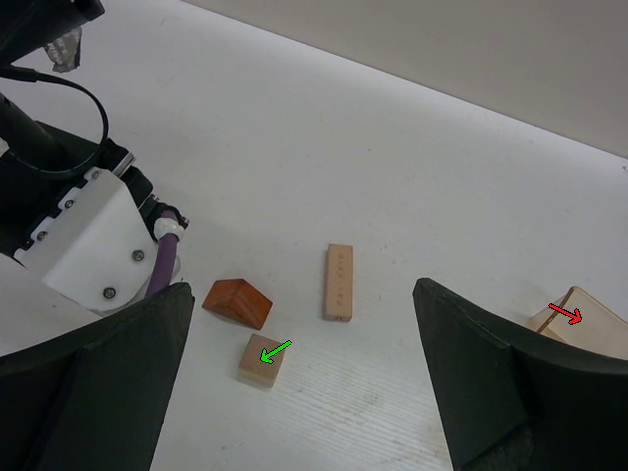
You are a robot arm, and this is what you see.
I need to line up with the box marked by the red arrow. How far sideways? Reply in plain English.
To be in line with the box marked by the red arrow, the fingertips should slide 237 mm to the right.
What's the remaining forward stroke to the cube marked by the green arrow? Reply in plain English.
The remaining forward travel before the fingers are even with the cube marked by the green arrow is 43 mm.
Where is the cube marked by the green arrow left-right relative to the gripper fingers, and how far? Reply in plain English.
The lateral move that lines the hand up with the cube marked by the green arrow is 37 mm to the left.
